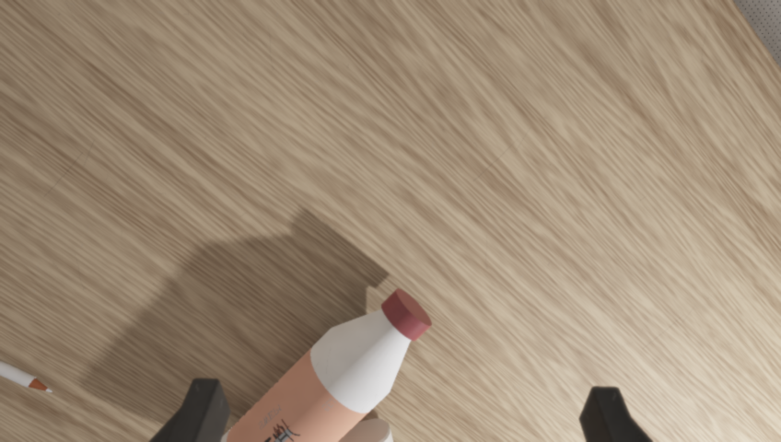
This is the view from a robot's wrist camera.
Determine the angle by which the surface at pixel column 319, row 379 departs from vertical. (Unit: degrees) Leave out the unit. 48
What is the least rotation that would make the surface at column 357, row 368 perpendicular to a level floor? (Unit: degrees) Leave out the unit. 61
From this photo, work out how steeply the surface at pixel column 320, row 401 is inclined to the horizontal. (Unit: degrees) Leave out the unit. 20
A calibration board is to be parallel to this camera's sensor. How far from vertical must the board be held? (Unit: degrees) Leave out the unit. 73
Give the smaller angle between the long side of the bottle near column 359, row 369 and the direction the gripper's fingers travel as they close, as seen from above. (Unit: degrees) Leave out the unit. 46
